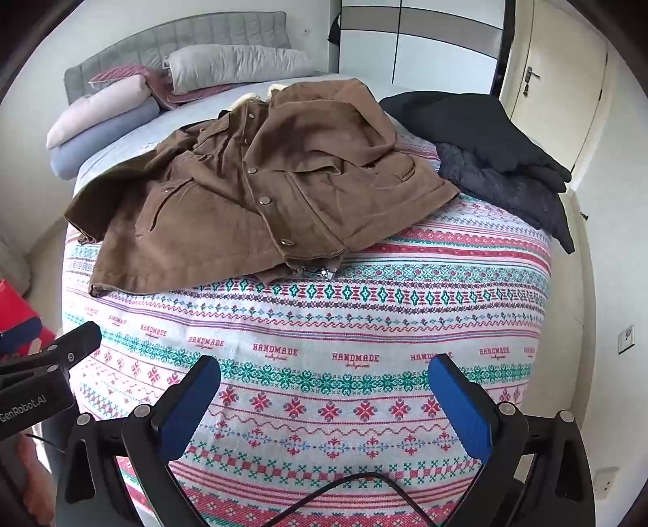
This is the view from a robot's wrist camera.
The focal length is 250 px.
which is nearer, the spot at column 521, row 296 or the spot at column 210, row 198
(A) the spot at column 210, row 198
(B) the spot at column 521, row 296
Answer:
(B) the spot at column 521, row 296
Where along the depth axis is the spot at column 317, row 269, counting from the camera?
(A) 0.266 metres
(B) 0.122 metres
Answer:
(A) 0.266 metres
Say whether the spot at column 342, row 72 sits closer to the lens than the spot at column 153, row 285 does.
(A) Yes
(B) No
Answer:
(B) No
Which is more close to camera, the spot at column 307, row 243 or the spot at column 231, row 189?
(A) the spot at column 307, row 243
(B) the spot at column 231, row 189
Answer:
(A) the spot at column 307, row 243
Give an estimate of the distance between the spot at column 521, row 296 and the spot at column 153, row 285.
(A) 0.262 metres
(B) 0.446 metres
Answer:
(B) 0.446 metres
